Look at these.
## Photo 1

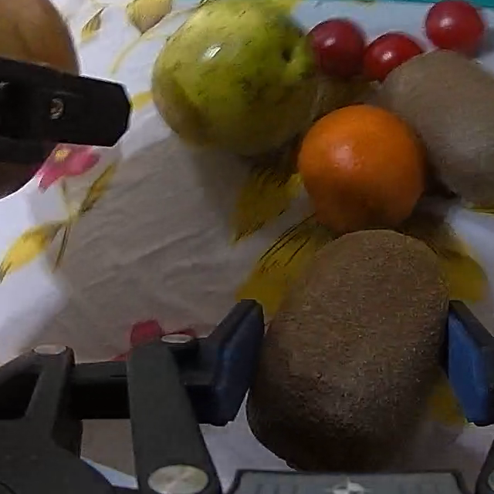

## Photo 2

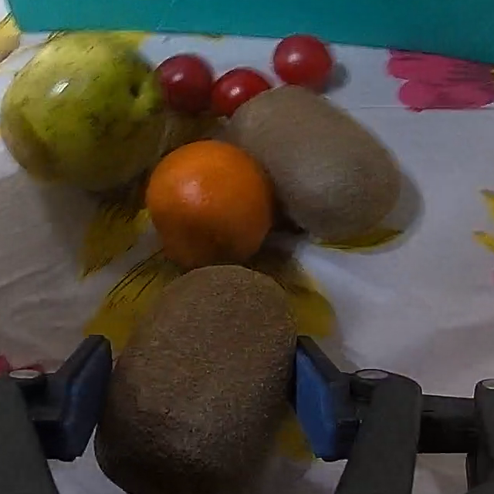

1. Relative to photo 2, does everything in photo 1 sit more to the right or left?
right
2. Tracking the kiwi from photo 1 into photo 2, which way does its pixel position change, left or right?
left
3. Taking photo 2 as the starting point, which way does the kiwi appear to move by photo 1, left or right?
right
